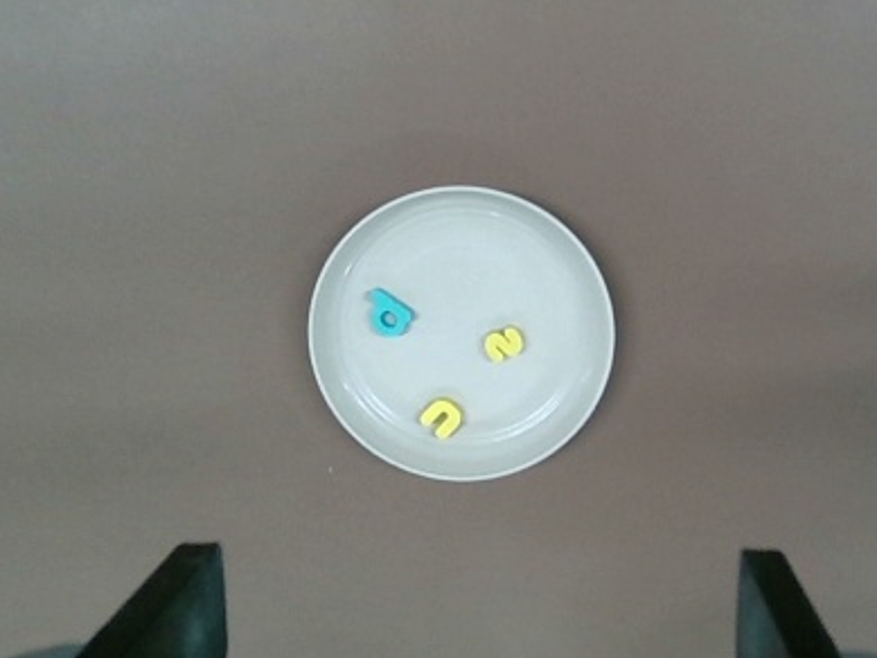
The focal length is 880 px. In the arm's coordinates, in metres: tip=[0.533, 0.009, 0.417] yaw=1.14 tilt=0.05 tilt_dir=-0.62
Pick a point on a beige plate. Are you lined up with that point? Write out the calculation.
Beige plate: at (499, 251)
Going straight down, the gripper lands at: (529, 242)
Offset right in the picture ≈ -0.020 m
Offset up in the picture ≈ -0.007 m
Picture right, in the arm's axes = (cos(yaw), sin(yaw)) = (cos(1.14), sin(1.14)) = (0.418, 0.909)
Picture up, in the arm's axes = (-sin(yaw), cos(yaw)) = (-0.909, 0.418)
Move = offset right * picture right + offset up * picture up = -0.020 * (0.418, 0.909) + (-0.007) * (-0.909, 0.418) = (-0.002, -0.021) m
Goal = tip + move = (0.533, 0.009) + (-0.002, -0.021) = (0.531, -0.012) m
Distance to move = sqrt((-0.002)^2 + (-0.021)^2) = 0.021 m
Lined up (within 0.02 m)? 0.021 >= 0.02, so no
